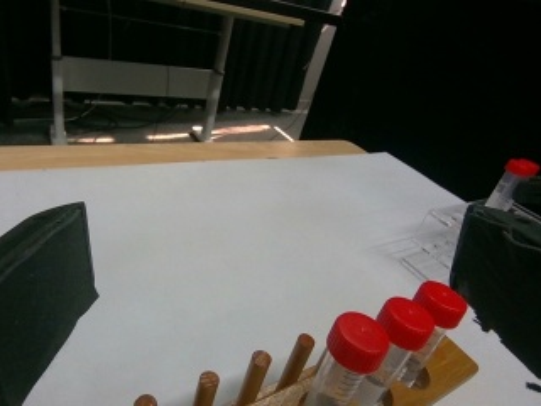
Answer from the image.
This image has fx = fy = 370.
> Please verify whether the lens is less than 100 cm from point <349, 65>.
no
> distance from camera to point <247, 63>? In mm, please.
I'd say 2395 mm.
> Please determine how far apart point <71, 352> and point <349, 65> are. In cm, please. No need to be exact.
Looks like 153 cm.
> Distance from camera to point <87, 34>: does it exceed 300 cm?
no
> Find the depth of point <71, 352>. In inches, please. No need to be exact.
Around 9 in.
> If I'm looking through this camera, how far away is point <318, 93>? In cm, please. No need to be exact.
It's about 164 cm away.
